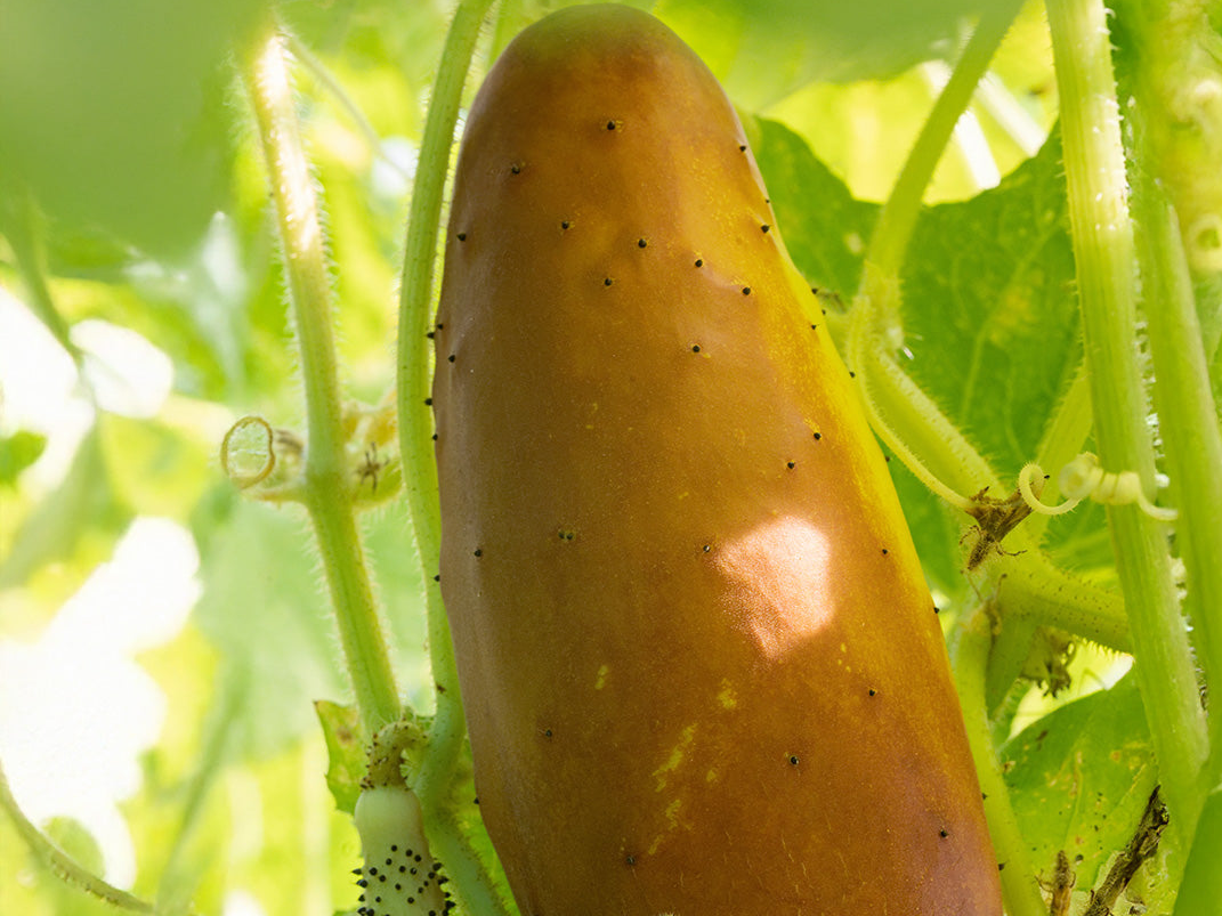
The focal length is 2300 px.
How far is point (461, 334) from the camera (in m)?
0.31
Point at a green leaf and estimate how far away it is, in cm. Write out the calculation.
Pixel: (997, 308)
Edges: (1002, 476), (1019, 165)
Apparent span = √((1019 − 1002)² + (476 − 165)²) = 311 px
Physical span ≈ 5.1 cm
Depth = focal length × physical span / apparent span = 2300 × 5.1 / 311 = 37.7 cm
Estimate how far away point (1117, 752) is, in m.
0.34
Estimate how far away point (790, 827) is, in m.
0.28
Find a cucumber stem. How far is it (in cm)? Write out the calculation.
Pixel: (320, 387)
Edges: (269, 35), (374, 731)
Apparent span = √((374 − 269)² + (731 − 35)²) = 704 px
Physical span ≈ 10.6 cm
Depth = focal length × physical span / apparent span = 2300 × 10.6 / 704 = 34.6 cm
